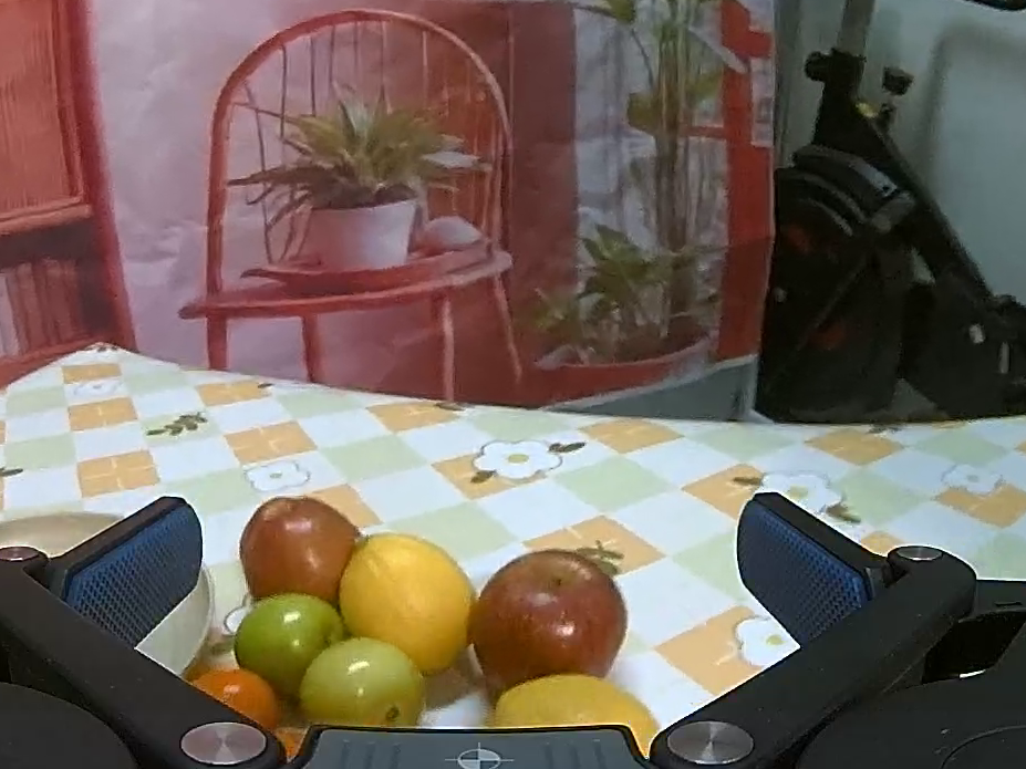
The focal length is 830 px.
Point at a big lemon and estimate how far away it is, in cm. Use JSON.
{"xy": [405, 595], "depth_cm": 32.2}
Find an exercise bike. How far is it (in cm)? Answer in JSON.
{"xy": [879, 305], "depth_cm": 126.9}
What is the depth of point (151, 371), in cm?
70.8
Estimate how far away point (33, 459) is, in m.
0.535
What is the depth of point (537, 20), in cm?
109.7
